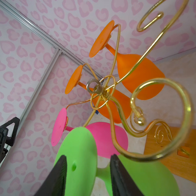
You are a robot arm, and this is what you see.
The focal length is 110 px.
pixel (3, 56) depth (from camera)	56.9 centimetres
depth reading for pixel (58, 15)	54.1 centimetres
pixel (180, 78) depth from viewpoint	43.3 centimetres
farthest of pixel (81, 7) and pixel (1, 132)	pixel (81, 7)
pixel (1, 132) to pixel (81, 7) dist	52.6 centimetres
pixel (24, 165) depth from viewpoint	61.1 centimetres
